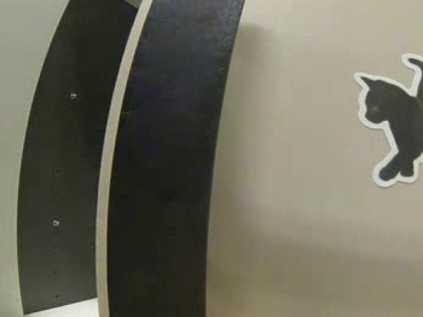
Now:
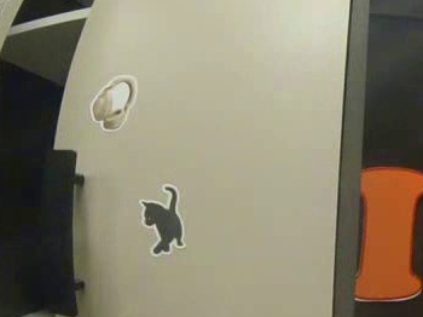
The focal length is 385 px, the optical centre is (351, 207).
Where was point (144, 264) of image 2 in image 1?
[358, 199]
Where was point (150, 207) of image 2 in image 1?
[378, 88]
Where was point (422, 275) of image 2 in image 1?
out of view
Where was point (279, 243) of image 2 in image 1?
out of view
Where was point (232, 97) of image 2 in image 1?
out of view
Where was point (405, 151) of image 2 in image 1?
out of view
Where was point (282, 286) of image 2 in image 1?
out of view
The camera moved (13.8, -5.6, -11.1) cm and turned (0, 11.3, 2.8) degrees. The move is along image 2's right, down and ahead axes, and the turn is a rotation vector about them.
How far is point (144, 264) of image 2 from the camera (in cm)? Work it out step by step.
In image 1: (358, 199)
Lens distortion: too large to triangulate
Estimated depth ≈ 28.0 cm
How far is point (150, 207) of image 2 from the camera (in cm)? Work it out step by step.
In image 1: (378, 88)
Lens distortion: too large to triangulate
Estimated depth ≈ 28.0 cm
